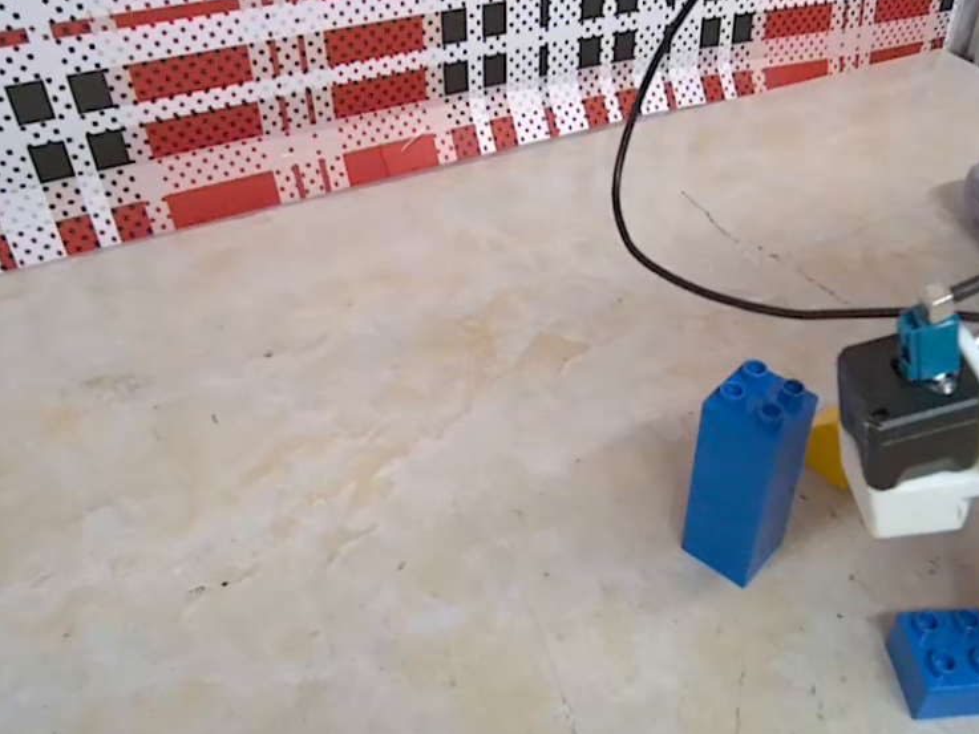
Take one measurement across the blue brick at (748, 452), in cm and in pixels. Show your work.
Real span ≈ 8.1 cm
Opposite edges: (721, 572), (768, 369)
Apparent span = √((768 - 721)² + (572 - 369)²) = 208 px
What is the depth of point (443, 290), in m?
0.499
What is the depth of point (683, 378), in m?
0.455
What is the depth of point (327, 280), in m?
0.498
